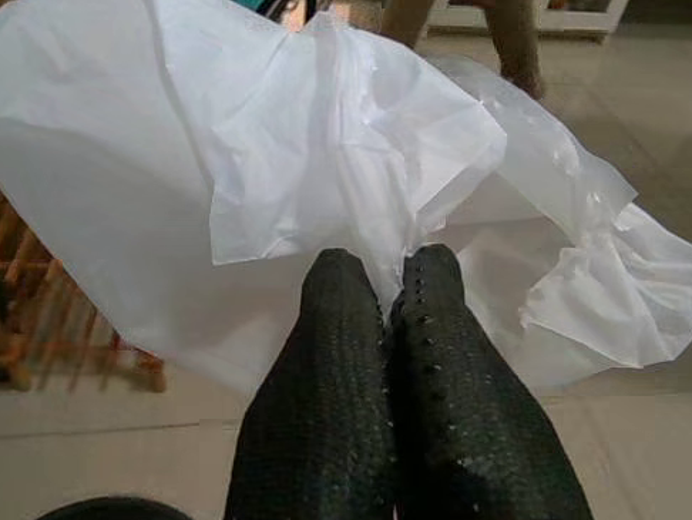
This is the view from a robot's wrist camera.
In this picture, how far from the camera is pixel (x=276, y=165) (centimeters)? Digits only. 10.4
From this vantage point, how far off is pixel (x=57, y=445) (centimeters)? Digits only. 79.0
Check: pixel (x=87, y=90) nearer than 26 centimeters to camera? yep
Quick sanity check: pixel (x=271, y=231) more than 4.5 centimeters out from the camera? yep
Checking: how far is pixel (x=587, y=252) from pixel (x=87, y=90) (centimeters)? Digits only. 10.7
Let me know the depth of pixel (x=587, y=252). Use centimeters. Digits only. 12.5
